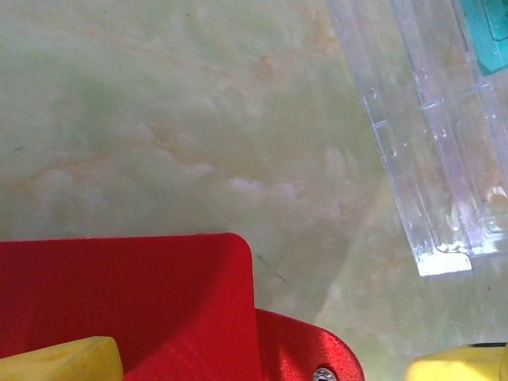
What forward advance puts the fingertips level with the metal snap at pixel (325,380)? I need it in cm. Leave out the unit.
1.6

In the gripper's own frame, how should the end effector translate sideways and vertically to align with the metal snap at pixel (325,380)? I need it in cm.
right by 0.6, down by 3.9

